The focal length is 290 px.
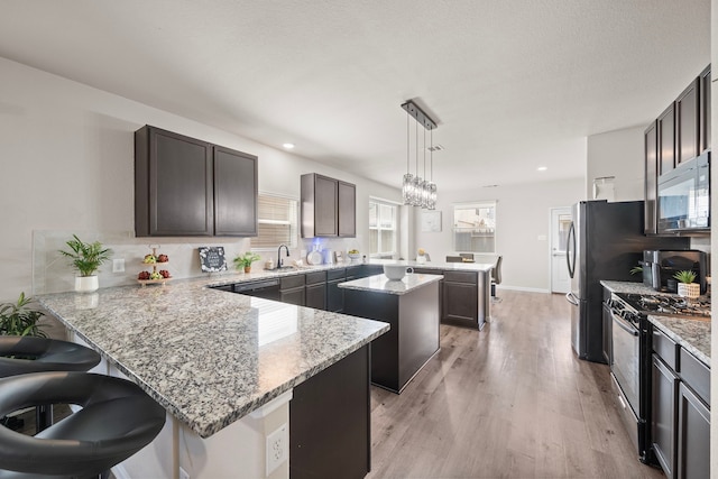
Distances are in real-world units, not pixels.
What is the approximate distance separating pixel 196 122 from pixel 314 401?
3.35m

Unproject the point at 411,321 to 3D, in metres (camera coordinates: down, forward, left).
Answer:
(0.77, 2.72, -0.49)

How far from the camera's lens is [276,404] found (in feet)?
2.88

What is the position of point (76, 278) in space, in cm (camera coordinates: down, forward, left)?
(31, 231, 225)

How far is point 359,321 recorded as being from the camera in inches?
58.6

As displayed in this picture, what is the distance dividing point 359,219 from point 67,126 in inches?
175

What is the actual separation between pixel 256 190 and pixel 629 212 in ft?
13.3

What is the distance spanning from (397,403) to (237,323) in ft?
5.15

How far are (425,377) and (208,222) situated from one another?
8.91 ft

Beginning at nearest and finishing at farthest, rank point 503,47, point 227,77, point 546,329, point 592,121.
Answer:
point 503,47
point 227,77
point 592,121
point 546,329

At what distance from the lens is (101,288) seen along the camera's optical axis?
8.33 feet

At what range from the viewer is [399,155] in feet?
15.1

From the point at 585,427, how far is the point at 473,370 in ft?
3.17

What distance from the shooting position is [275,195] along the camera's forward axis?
4.27 metres

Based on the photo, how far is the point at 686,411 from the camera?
1311 mm

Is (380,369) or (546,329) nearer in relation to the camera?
(380,369)

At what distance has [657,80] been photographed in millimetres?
2365

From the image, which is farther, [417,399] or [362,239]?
[362,239]

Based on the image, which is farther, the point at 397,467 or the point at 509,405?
the point at 509,405

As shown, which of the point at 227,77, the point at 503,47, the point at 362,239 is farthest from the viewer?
the point at 362,239

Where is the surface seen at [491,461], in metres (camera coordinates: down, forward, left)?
(1.31, 1.72, -0.79)

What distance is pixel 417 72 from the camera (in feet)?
7.52

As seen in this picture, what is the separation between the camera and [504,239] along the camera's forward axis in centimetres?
726
